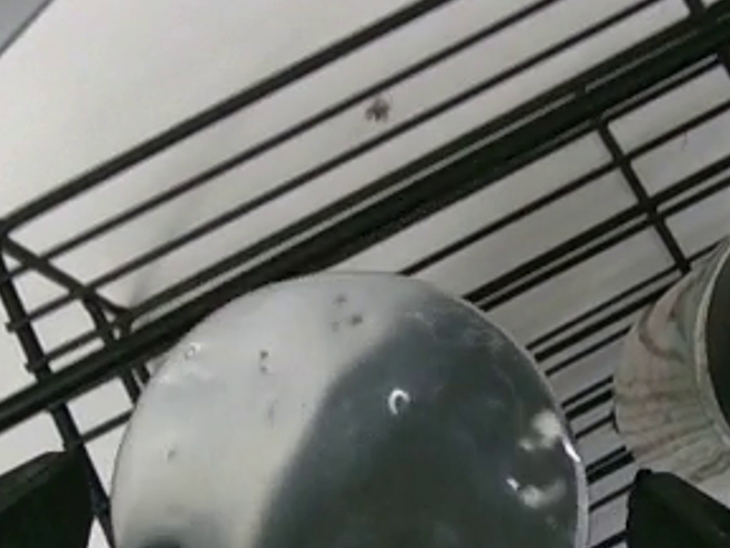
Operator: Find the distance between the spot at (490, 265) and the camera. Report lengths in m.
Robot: 0.419 meters
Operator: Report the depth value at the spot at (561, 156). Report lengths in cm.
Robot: 42.7 centimeters
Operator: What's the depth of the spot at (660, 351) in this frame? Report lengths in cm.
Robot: 21.3 centimeters
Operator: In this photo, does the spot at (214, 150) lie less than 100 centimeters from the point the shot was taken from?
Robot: yes
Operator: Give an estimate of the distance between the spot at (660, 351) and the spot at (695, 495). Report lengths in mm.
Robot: 92 millimeters
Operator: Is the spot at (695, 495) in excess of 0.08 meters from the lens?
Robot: yes
